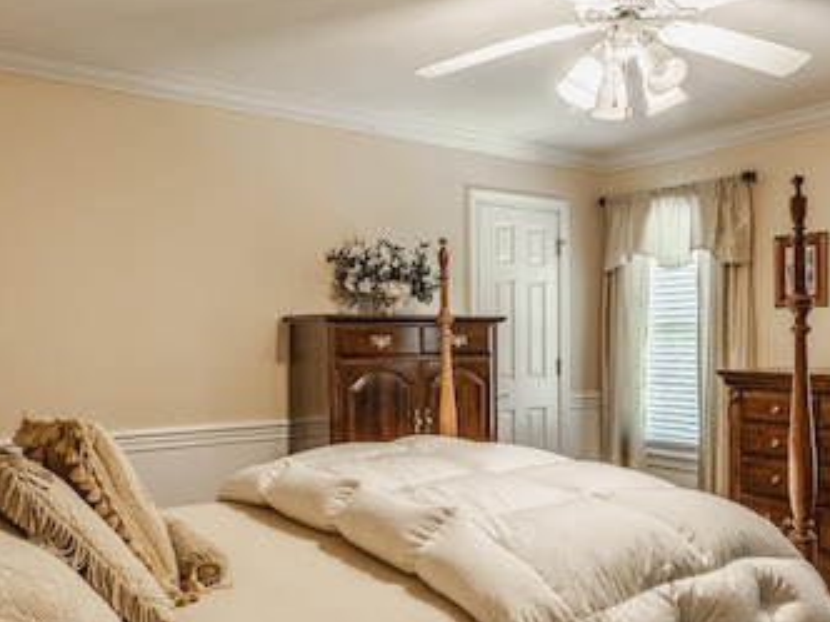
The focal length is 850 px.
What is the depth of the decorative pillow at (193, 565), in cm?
185.5
